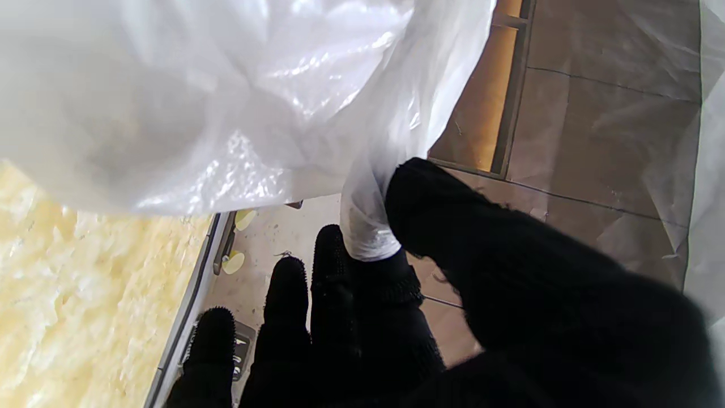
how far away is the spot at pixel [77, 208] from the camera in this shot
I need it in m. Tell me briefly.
I'd estimate 0.218 m.
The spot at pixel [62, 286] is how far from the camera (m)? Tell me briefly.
Maybe 0.227 m.
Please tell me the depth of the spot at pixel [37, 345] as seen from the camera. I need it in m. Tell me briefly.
Around 0.220 m.
